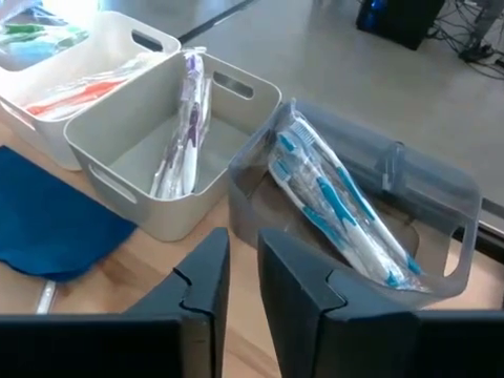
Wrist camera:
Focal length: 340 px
Q: If the robot shifts sideways to the camera's right, does it go toward or away from the white bin seen at (x=118, y=134)?
A: away from
Q: Splitting the photo down the middle, which half would be safe to throw away if the part of the white bin seen at (x=118, y=134) is needed, right or left?
A: right
